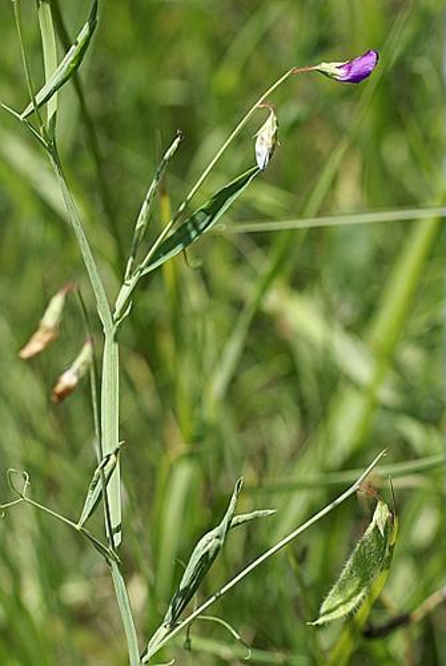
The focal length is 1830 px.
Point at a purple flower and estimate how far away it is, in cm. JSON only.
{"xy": [350, 68], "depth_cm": 37.2}
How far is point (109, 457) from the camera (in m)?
0.364
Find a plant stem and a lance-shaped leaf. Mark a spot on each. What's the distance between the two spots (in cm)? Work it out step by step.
Plant stem: pixel (195, 189), depth ≈ 37.3 cm
Lance-shaped leaf: pixel (201, 566), depth ≈ 36.8 cm
Gap in the image plane ≈ 7.6 cm
Depth gap = 37.3 − 36.8 = 0.5 cm
Straight-line distance = √(gap in the image plane² + depth gap²) = √(7.6² + 0.5²) = 7.6 cm
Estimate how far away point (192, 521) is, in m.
0.536
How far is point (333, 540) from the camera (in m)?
0.545
